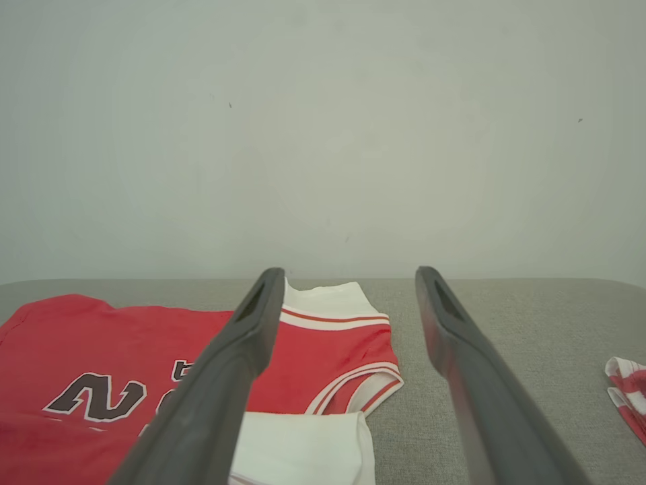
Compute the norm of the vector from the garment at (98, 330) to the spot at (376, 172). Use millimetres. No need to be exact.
430
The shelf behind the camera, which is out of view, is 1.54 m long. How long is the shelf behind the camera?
1.54 m
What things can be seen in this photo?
A red and white jersey, a piece of red and white fabric at the right edge, a grey surface, a pale wall and two gripper fingers.
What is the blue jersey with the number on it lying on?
The jersey is red, not blue, and it lies on a grey surface.
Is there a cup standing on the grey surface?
No, there isn't.
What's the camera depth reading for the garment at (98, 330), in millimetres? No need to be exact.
368
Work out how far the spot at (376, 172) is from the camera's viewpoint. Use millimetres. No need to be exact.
555
